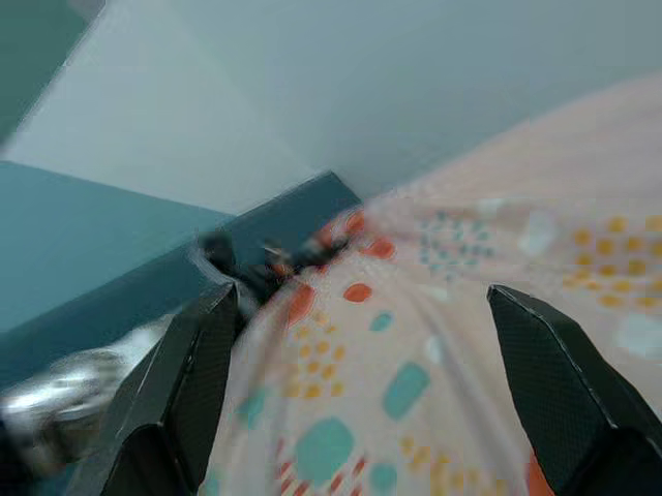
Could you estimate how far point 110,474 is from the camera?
Around 5.9cm.
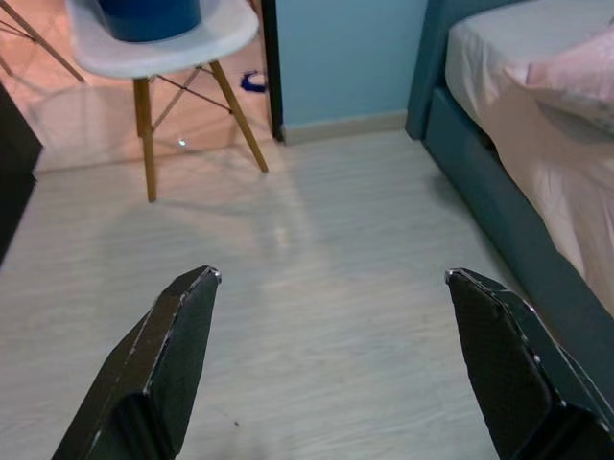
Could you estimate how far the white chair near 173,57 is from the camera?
Around 82.1cm.
